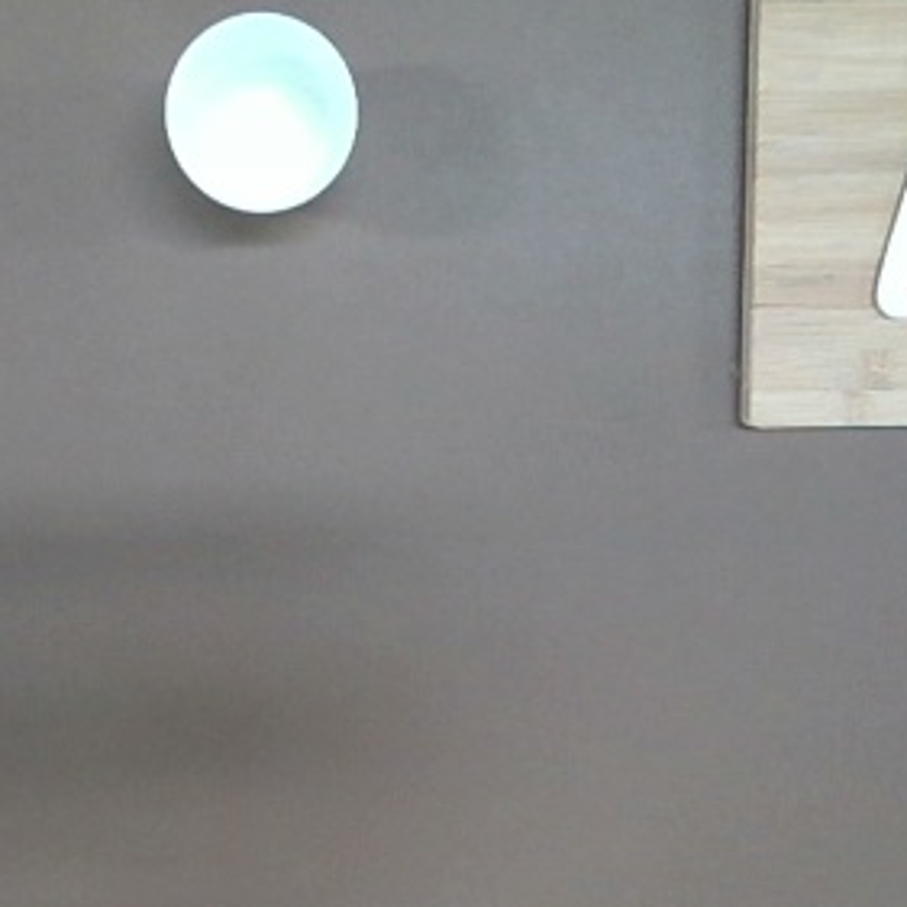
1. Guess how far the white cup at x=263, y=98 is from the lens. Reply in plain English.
The camera is separated from the white cup at x=263, y=98 by 21.1 in.
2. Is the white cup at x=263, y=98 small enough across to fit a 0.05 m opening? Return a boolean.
false
